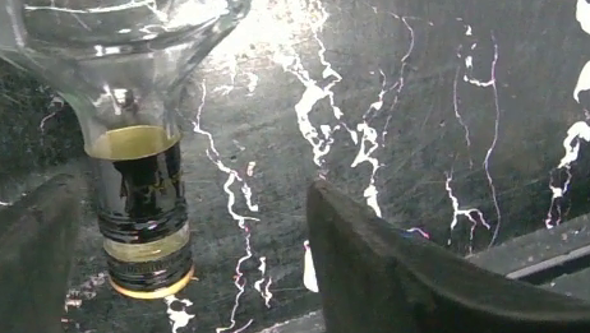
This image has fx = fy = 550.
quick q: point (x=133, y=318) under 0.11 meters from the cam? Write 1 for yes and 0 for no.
0
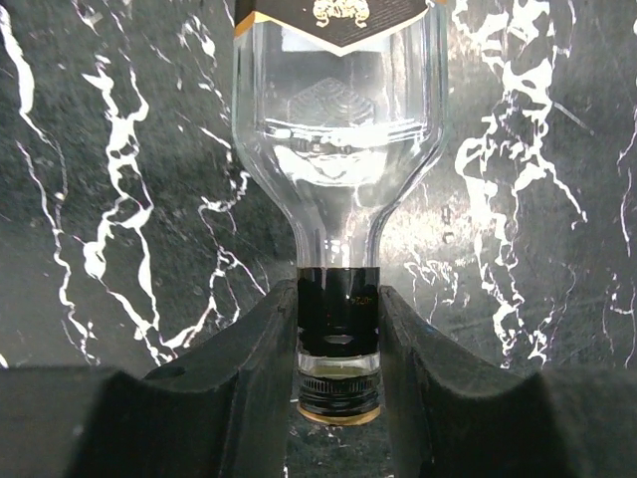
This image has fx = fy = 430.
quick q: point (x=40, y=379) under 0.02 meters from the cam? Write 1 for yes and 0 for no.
0
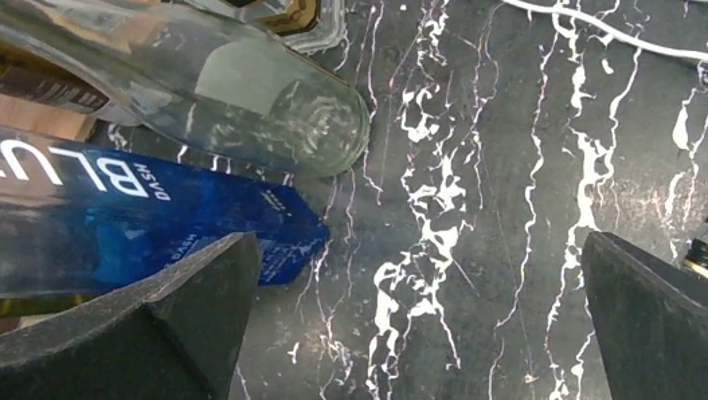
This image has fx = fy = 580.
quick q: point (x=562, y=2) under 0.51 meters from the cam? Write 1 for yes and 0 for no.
1
